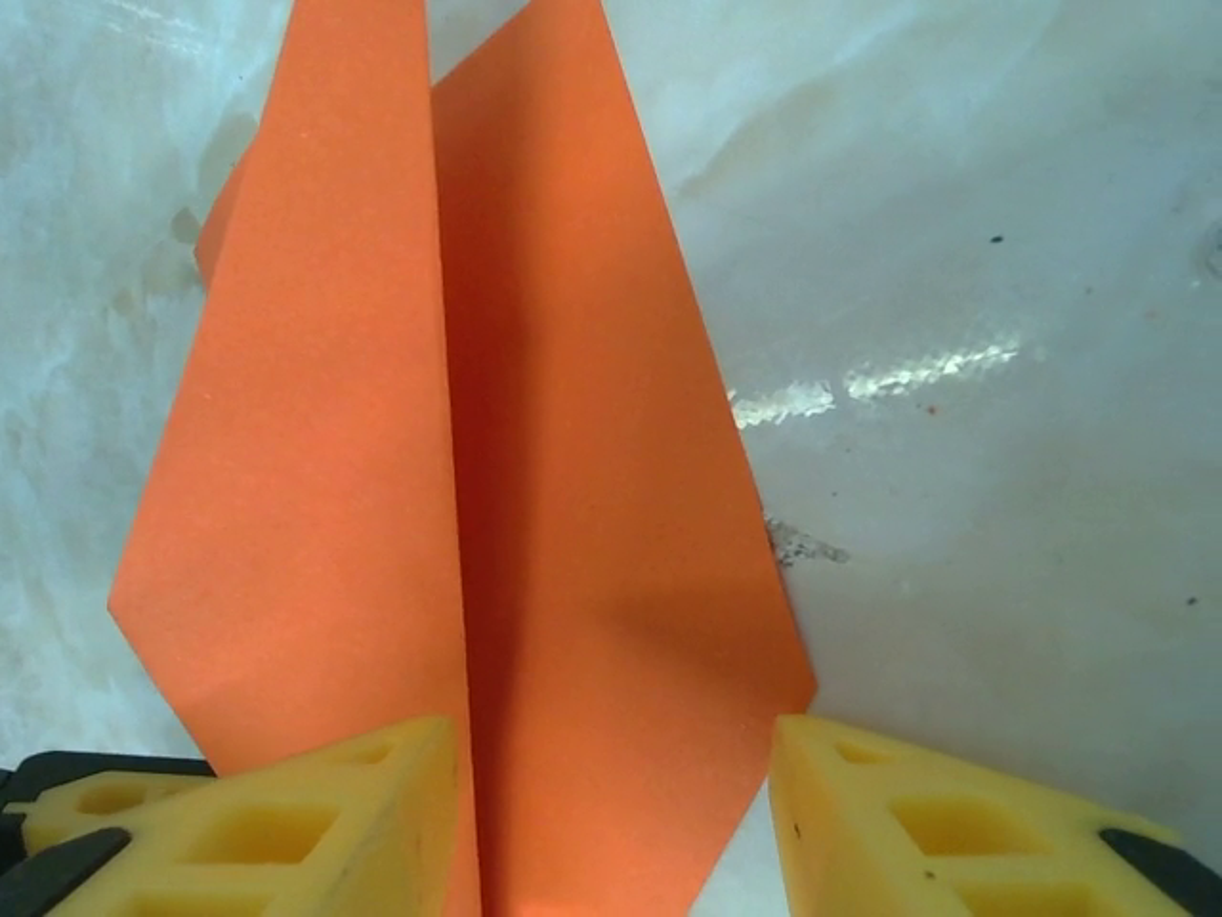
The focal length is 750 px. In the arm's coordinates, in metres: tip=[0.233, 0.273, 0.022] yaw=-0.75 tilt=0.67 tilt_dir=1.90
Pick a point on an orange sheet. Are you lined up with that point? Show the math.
Orange sheet: at (634, 650)
Going straight down, the gripper lands at: (674, 706)
Gap right in the picture: about -0.005 m
Gap up in the picture: about 0.007 m
Picture right, in the arm's axes = (cos(yaw), sin(yaw)) = (cos(-0.75), sin(-0.75)) = (0.732, -0.682)
Picture up, in the arm's axes = (-sin(yaw), cos(yaw)) = (0.682, 0.732)
Move = gap right * picture right + gap up * picture up = -0.005 * (0.732, -0.682) + 0.007 * (0.682, 0.732) = (0.001, 0.009) m
New position = tip + move = (0.233, 0.273) + (0.001, 0.009) = (0.234, 0.282) m
Length of the move = sqrt(0.001^2 + 0.009^2) = 0.009 m
Lined up (within 0.02 m)? 0.009 < 0.02, so yes
